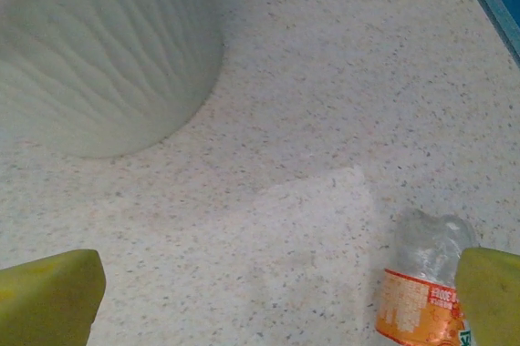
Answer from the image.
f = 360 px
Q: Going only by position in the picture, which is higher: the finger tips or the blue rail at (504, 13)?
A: The blue rail at (504, 13).
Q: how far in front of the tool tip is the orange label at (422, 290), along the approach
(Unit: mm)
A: 88 mm.
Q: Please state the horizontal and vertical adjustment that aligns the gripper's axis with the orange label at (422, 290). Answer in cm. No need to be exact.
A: Right: 9 cm, down: 11 cm.
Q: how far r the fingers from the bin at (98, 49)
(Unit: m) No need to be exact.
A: 0.17 m.
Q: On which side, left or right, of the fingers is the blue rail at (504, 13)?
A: Right.
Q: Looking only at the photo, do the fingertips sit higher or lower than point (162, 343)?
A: Higher.
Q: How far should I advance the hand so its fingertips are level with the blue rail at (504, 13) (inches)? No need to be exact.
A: 13 in.
